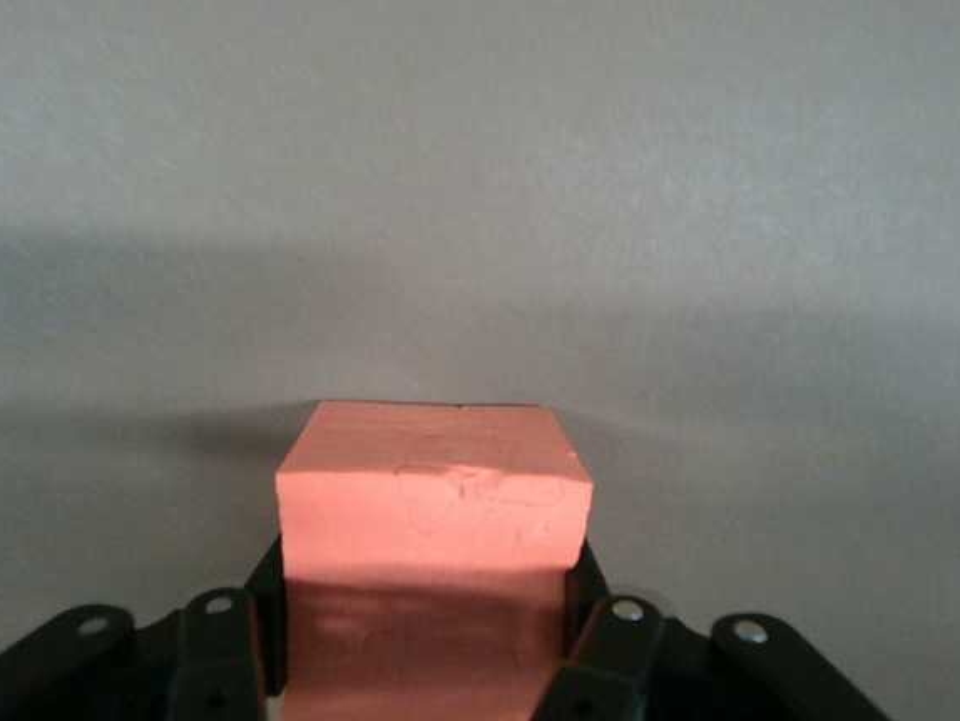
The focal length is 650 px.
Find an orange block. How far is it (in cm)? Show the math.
Location: (432, 519)
Edges: (285, 561), (574, 561)
Size in pixels = 574 - 285 = 289 px
Actual size: about 5.9 cm
Depth = focal length * actual size / size in pixels = 650 * 5.9 / 289 = 13.3 cm
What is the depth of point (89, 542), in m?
0.174
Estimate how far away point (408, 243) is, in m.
0.170
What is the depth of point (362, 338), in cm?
17.3
